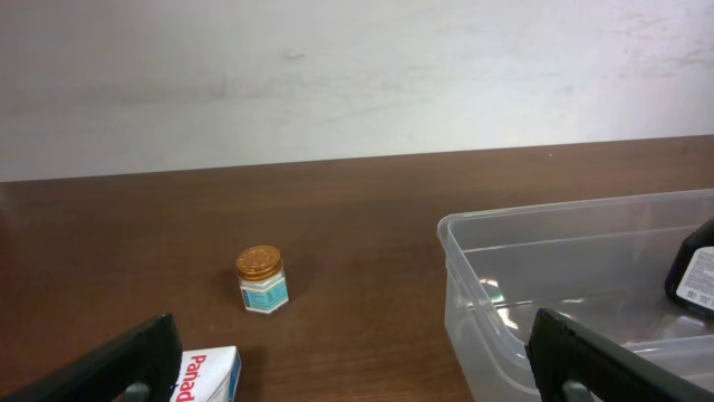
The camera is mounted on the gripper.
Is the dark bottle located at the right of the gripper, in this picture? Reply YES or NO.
YES
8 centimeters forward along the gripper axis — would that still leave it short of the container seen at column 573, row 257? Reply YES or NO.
YES
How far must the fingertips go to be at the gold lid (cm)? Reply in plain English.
The gold lid lies roughly 23.0 centimeters from the fingertips.
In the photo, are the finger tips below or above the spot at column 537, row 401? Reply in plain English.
The finger tips appear above the spot at column 537, row 401 in the photo.
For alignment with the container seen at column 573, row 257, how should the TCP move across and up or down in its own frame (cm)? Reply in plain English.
The sideways and vertical offset from the gripper's axis to the container seen at column 573, row 257 is 18.2 centimeters to the right and 10.3 centimeters down.
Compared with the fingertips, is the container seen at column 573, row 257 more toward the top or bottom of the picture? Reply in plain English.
The container seen at column 573, row 257 is nearer the top of the picture than the fingertips.
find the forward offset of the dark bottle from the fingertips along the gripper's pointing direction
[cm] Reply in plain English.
The gripper's remaining advance to be level with the dark bottle is 16.9 centimeters.
